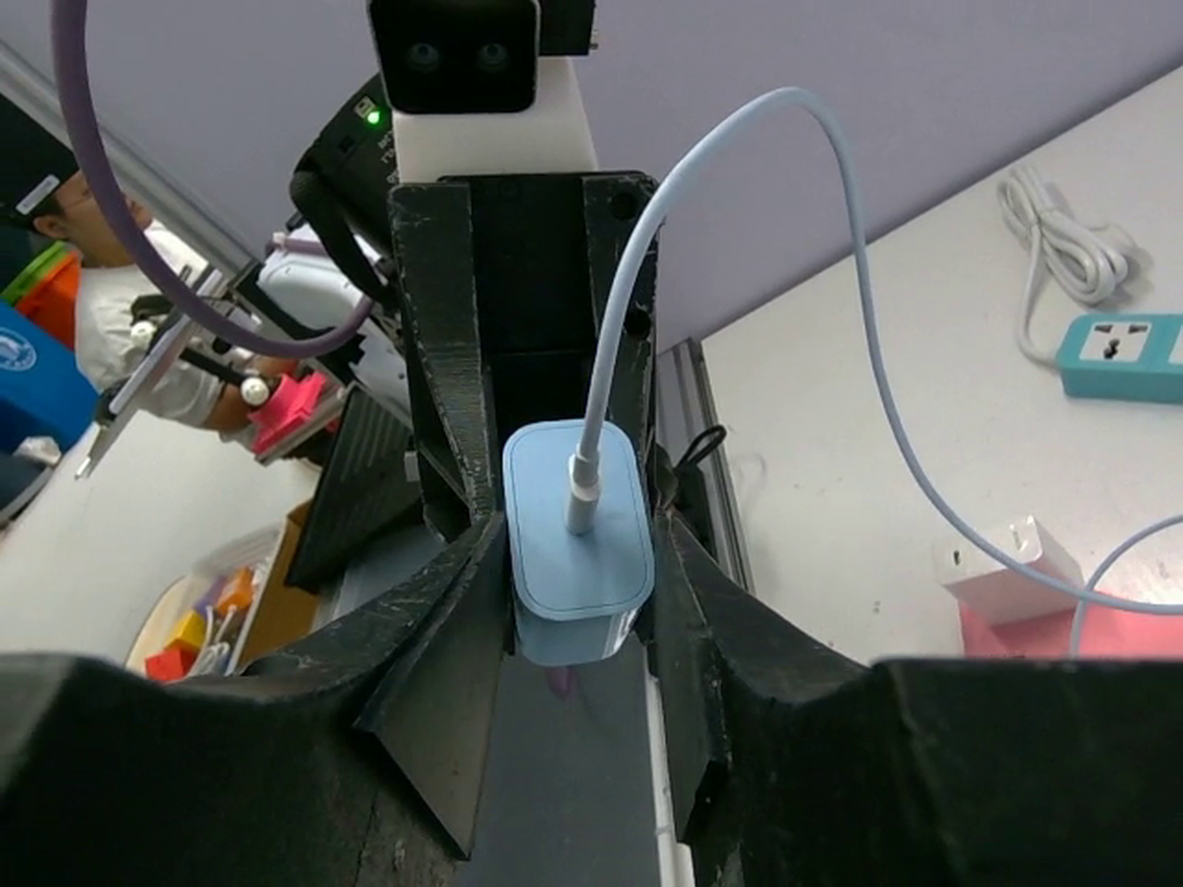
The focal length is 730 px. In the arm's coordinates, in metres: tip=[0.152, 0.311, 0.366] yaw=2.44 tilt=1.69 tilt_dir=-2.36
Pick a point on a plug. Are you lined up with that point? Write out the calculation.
Plug: pixel (577, 540)
Where the gripper would land, going straight down: (580, 529)
Gap right in the image ≈ 0.002 m
Gap up in the image ≈ -0.007 m
Image right, in the arm's axes = (cos(yaw), sin(yaw)) = (cos(2.44), sin(2.44)) = (-0.764, 0.645)
Image up, in the arm's axes = (-sin(yaw), cos(yaw)) = (-0.645, -0.764)
Move = gap right × image right + gap up × image up = 0.002 × (-0.764, 0.645) + (-0.007) × (-0.645, -0.764) = (0.003, 0.007) m
Target = tip + move = (0.152, 0.311) + (0.003, 0.007) = (0.155, 0.318) m
Length of the move = √(0.003² + 0.007²) = 0.008 m
Lined up (within 0.02 m)? 0.008 < 0.02, so yes
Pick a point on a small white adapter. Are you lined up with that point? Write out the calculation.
Small white adapter: pixel (1008, 547)
Where the gripper would land, going straight down: (580, 529)
Gap right in the image ≈ 0.070 m
Gap up in the image ≈ 0.140 m (measured parallel to the ground, though from here the point appears below the landing spot)
Image right, in the arm's axes = (cos(yaw), sin(yaw)) = (cos(2.44), sin(2.44)) = (-0.764, 0.645)
Image up, in the arm's axes = (-sin(yaw), cos(yaw)) = (-0.645, -0.764)
Move = gap right × image right + gap up × image up = 0.070 × (-0.764, 0.645) + 0.140 × (-0.645, -0.764) = (-0.144, -0.062) m
Target = tip + move = (0.152, 0.311) + (-0.144, -0.062) = (0.008, 0.249) m
Length of the move = √((-0.144)² + (-0.062)²) = 0.157 m
Lined up (within 0.02 m)? 0.157 ≥ 0.02, so no
